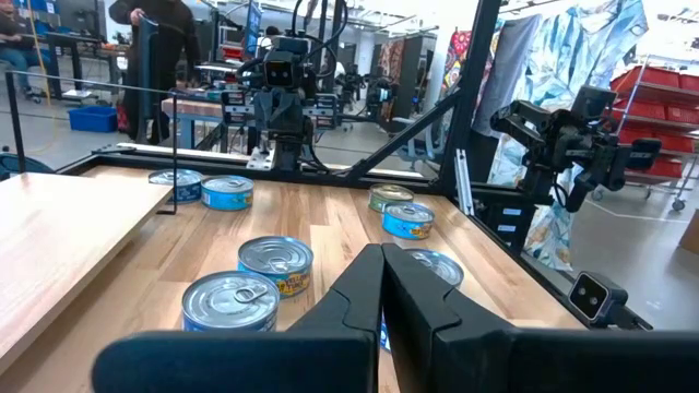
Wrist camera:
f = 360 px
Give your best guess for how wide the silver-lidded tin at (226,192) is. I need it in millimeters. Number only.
81
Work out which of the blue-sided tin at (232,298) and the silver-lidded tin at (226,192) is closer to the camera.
blue-sided tin
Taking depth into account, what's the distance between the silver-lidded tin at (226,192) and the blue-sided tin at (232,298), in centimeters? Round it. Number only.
29
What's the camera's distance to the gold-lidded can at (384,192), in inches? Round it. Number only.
27
